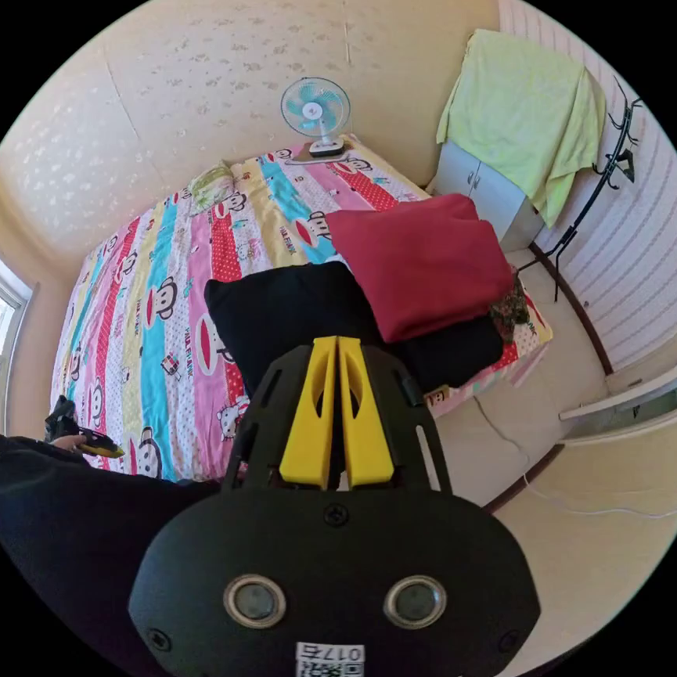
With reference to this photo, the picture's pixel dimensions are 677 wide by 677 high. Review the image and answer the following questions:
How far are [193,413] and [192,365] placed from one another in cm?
14.4

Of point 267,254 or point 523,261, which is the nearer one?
point 267,254

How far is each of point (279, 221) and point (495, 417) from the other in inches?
57.03

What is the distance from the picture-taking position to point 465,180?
4.255ft

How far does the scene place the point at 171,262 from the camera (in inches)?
29.40

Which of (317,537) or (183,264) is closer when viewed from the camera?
(317,537)

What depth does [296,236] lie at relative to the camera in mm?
721

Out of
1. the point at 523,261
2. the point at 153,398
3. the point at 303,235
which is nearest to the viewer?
the point at 153,398

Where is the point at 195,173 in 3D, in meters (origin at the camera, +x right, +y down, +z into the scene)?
(-0.885, -1.033, 0.986)

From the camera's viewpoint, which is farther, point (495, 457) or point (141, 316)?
point (495, 457)

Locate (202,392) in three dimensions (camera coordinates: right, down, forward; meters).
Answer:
(-0.368, 0.142, 0.522)

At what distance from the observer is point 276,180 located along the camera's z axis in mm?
916

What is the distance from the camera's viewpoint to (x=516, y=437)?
3.164ft

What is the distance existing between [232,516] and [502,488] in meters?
1.482

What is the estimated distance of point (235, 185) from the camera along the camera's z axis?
0.933m

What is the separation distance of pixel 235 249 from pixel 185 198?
0.743m

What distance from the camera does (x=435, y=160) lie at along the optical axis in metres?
1.449

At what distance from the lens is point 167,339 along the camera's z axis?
60.4 centimetres

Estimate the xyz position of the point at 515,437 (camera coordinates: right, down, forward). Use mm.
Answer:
(1038, 564, 968)

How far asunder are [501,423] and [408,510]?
1399mm

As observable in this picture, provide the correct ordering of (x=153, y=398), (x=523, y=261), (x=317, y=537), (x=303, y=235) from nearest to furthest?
(x=317, y=537)
(x=153, y=398)
(x=303, y=235)
(x=523, y=261)

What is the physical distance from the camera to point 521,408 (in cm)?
101.4

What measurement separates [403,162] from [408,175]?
17.1cm
